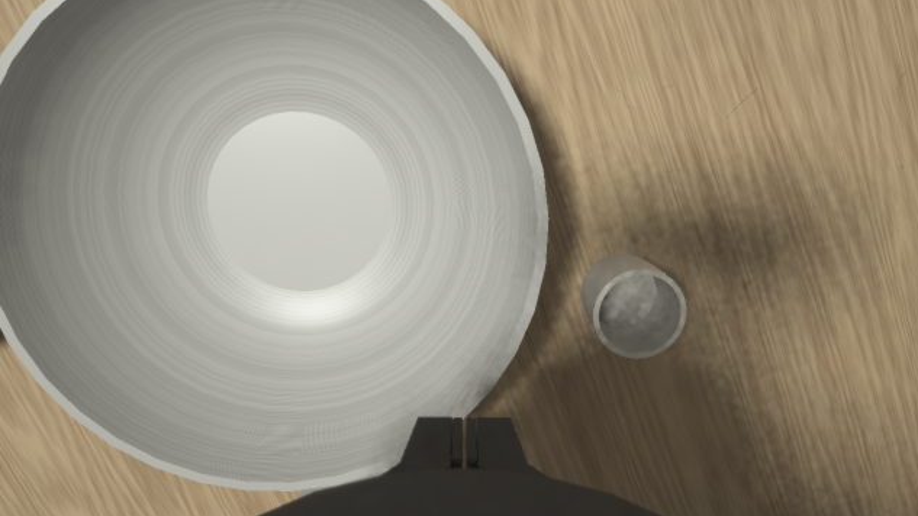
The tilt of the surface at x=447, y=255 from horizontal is 41°.
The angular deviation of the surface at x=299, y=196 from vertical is 90°.
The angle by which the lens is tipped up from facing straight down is 14°.
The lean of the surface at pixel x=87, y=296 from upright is 34°.
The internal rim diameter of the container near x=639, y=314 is 28 millimetres.
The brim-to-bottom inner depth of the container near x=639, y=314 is 24 millimetres.
